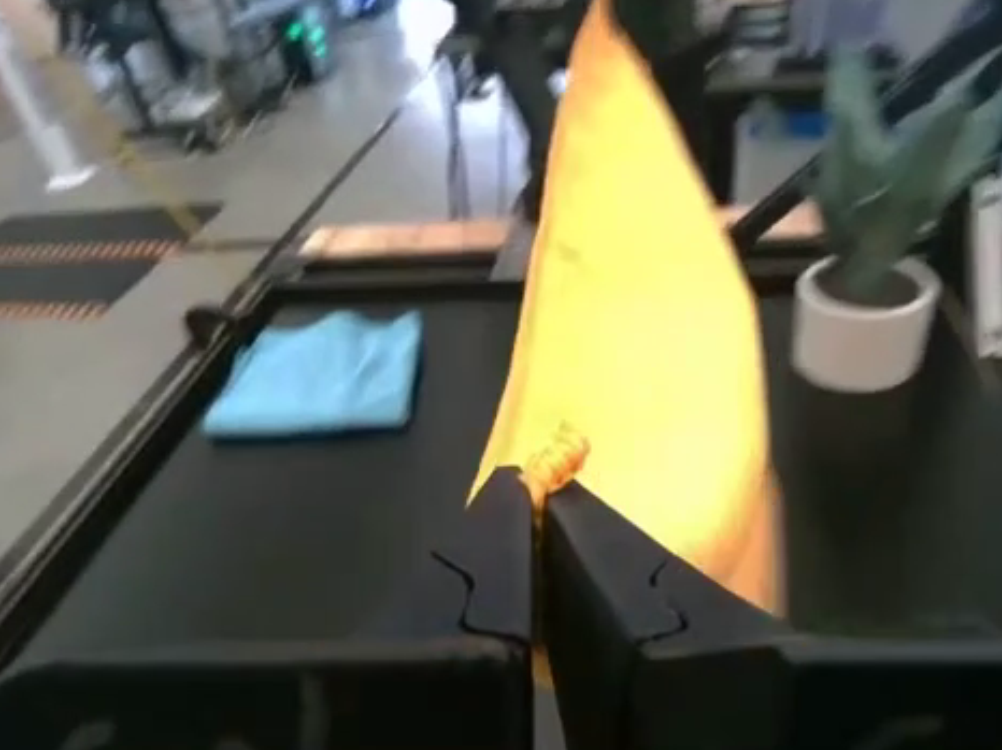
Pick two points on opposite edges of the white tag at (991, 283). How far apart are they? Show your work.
Real size ≈ 14.8 cm
Edge pixels: (987, 177), (994, 355)
Apparent size = √((994 - 987)² + (355 - 177)²) = 178 px
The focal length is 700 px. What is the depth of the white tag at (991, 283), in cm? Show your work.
Depth = focal length · real size / apparent size = 700 · 14.8 / 178 = 58.2 cm
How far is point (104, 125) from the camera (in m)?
4.456
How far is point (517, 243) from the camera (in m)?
0.831
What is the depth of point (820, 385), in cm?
57.4
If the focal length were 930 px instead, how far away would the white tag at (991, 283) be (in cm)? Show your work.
Depth = focal length · real size / apparent size = 930 · 14.8 / 178 = 77.3 cm
